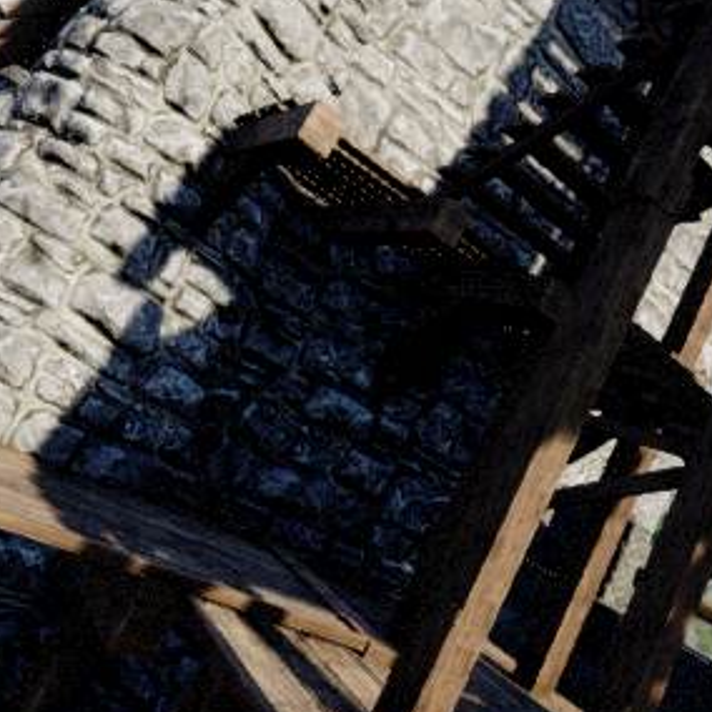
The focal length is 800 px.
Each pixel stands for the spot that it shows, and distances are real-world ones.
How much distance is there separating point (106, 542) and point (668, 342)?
229 inches

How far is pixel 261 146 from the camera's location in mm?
6676

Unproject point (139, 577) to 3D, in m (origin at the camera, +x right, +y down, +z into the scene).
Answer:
(-1.33, 1.38, 5.43)

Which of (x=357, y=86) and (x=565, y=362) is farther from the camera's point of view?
(x=357, y=86)

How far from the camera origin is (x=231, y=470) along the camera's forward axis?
8432mm

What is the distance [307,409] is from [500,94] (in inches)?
178

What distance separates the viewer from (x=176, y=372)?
311 inches

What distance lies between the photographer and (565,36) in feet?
32.4

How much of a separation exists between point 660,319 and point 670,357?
4.05m

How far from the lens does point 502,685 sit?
7.55 metres

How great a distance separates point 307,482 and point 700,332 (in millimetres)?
4480

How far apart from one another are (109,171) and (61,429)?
2273 mm

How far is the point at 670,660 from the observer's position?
513cm

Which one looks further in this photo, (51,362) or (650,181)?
(51,362)

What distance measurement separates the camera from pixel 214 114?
7.62 meters

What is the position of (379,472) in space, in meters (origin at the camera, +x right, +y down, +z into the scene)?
(0.33, 1.30, 9.29)

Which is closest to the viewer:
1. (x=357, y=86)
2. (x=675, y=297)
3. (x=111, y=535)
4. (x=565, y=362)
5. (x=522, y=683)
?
(x=565, y=362)

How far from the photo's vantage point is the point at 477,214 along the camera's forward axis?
9692 mm

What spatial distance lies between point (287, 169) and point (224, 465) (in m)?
3.08

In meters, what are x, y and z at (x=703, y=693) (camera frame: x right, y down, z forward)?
(3.29, 3.15, 7.36)

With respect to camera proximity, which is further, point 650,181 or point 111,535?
point 111,535

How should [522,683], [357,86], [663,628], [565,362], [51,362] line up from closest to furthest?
[565,362]
[663,628]
[51,362]
[522,683]
[357,86]

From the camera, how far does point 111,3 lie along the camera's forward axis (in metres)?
7.78
